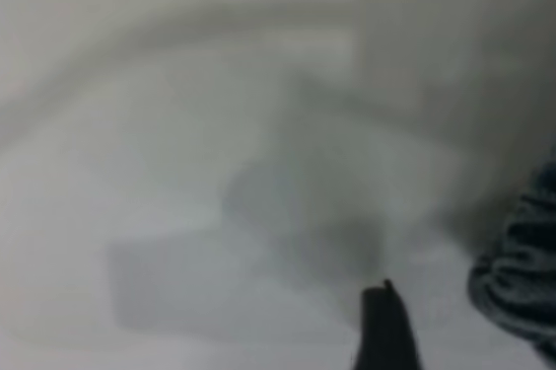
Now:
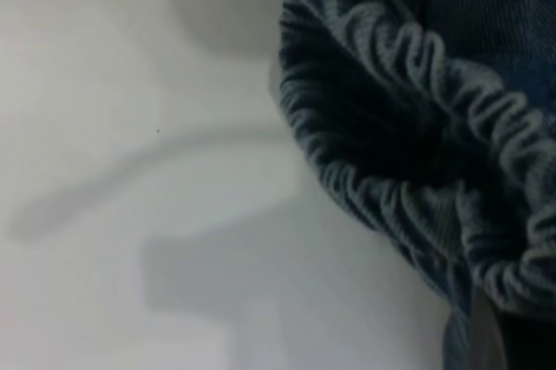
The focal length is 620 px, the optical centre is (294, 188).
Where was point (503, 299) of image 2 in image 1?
on the gripper
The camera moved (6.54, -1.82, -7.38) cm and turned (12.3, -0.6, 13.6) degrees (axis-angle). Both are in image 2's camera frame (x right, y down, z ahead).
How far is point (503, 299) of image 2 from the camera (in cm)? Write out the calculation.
Same point in image 1: it moves with the camera, so can't triangulate
Estimated depth ≈ 11.5 cm
